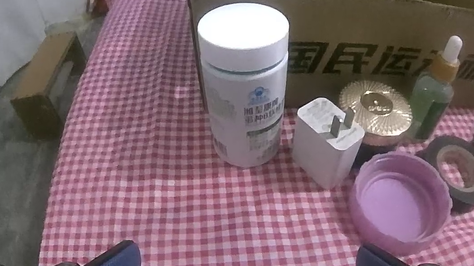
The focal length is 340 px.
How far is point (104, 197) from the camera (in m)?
0.225
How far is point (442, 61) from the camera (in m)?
0.198
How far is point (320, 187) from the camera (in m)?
0.230
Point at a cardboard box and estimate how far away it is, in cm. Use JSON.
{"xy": [44, 80], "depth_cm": 74.2}
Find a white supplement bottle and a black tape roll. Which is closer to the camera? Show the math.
White supplement bottle: at (241, 38), depth ≈ 16.4 cm
Black tape roll: at (445, 149), depth ≈ 23.5 cm
Depths: 16.4 < 23.5
Answer: white supplement bottle
